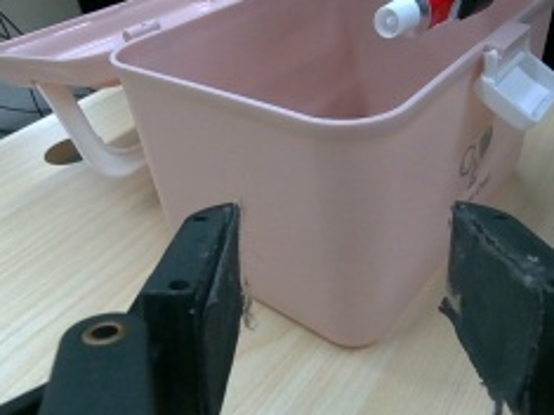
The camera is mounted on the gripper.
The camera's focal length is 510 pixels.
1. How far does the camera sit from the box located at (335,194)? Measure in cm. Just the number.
19.0
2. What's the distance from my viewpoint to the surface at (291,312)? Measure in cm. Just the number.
26.0
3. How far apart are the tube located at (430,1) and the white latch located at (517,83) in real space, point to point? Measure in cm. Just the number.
5.5
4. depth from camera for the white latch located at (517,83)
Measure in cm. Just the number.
22.5
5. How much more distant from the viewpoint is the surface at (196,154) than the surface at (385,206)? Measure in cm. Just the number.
3.7
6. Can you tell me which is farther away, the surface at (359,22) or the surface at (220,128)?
surface at (359,22)
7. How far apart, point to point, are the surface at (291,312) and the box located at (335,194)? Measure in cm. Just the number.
9.2
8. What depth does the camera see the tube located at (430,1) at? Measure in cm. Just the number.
21.6
